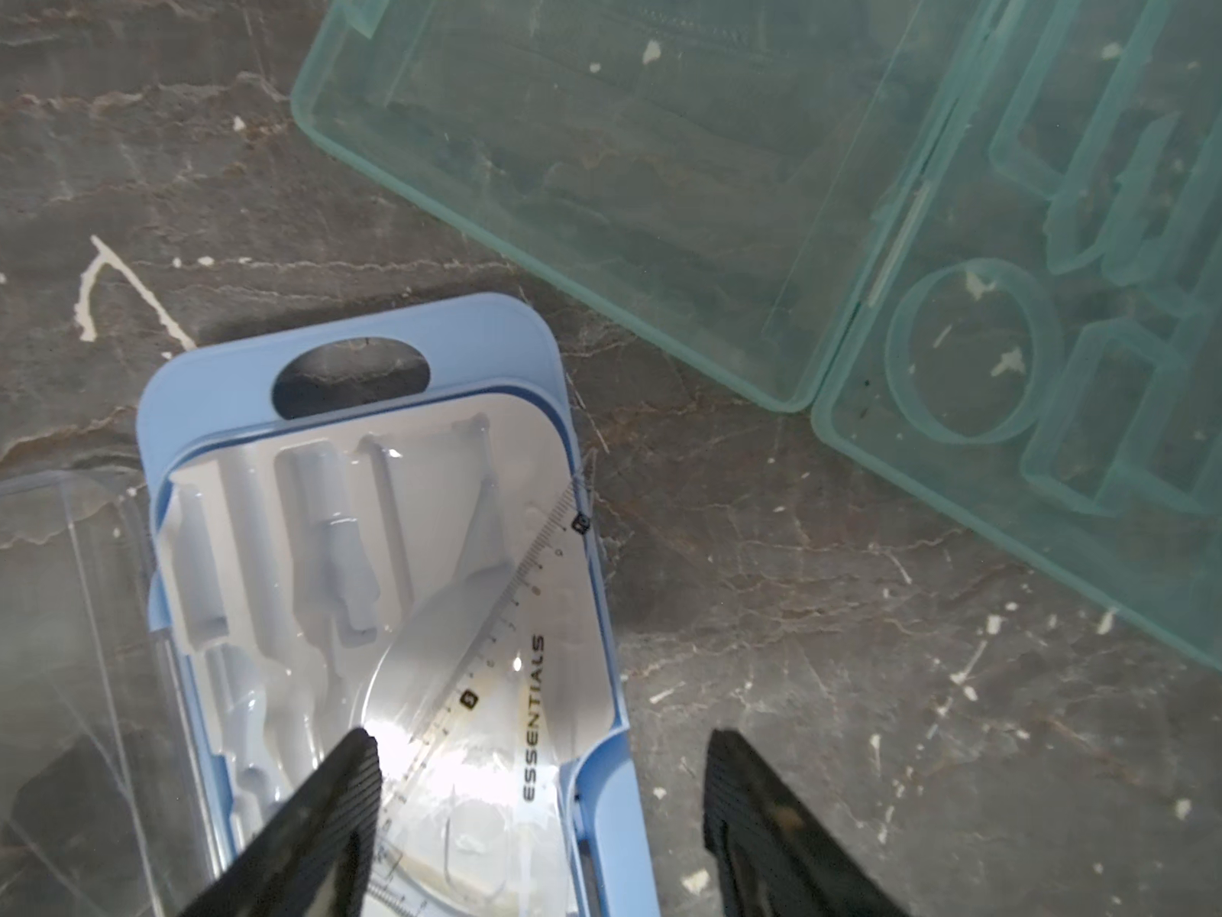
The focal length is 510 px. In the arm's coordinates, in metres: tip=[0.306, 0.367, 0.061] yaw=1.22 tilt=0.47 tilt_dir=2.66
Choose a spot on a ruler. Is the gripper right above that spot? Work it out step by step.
Ruler: pixel (473, 772)
Where the gripper would land: (546, 687)
Offset right in the picture ≈ -0.017 m
Offset up in the picture ≈ -0.019 m
Picture right, in the arm's axes = (cos(yaw), sin(yaw)) = (cos(1.22), sin(1.22)) = (0.344, 0.939)
Picture up, in the arm's axes = (-sin(yaw), cos(yaw)) = (-0.939, 0.344)
Move = offset right × picture right + offset up × picture up = -0.017 × (0.344, 0.939) + (-0.019) × (-0.939, 0.344) = (0.012, -0.022) m
New position = tip + move = (0.306, 0.367) + (0.012, -0.022) = (0.318, 0.345) m
Distance to move = √(0.012² + (-0.022)²) = 0.025 m
Lined up (within 0.02 m)? 0.025 ≥ 0.02, so no
